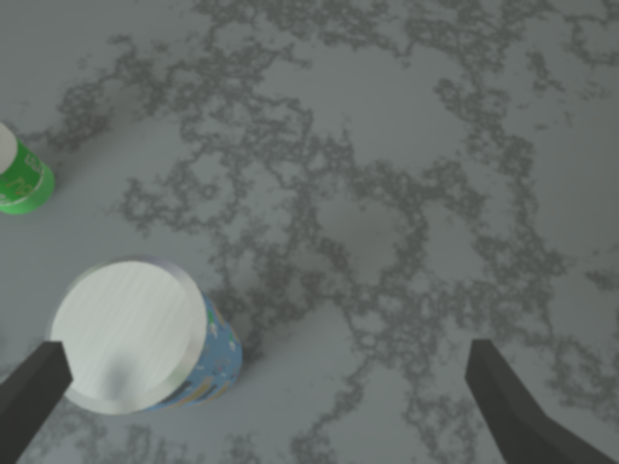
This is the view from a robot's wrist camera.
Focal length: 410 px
how to center the jaws on the spot at (68, 70)? left or right, up or down, how much Translate 18.2 centimetres left and 5.9 centimetres up.
hand lined up w/ the spot at (168, 371) to within 2 centimetres? (Y/N) N
In the wrist camera, up or down from the end effector centerline, how far is the spot at (132, 428)? Nudge it 12.8 centimetres down.
The can — how far ahead of the fingertips along the approach axis? 2.1 centimetres from the fingertips.
Tool tip moves 6 centimetres along its heading. Still short of the spot at (132, 428) afterwards? (Y/N) Y
